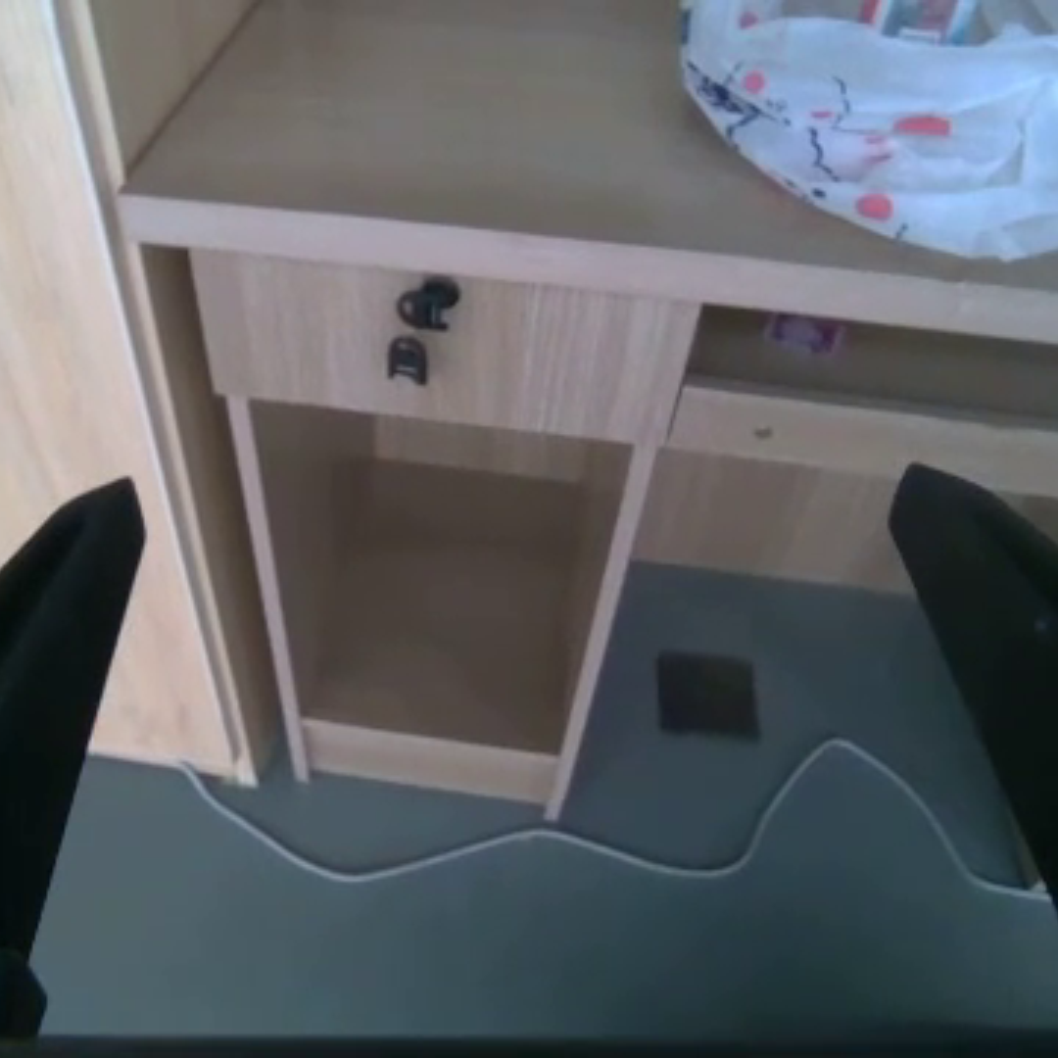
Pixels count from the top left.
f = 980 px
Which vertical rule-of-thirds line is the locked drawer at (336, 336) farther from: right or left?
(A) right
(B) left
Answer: A
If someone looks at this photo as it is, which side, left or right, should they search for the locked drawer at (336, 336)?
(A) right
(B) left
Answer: B
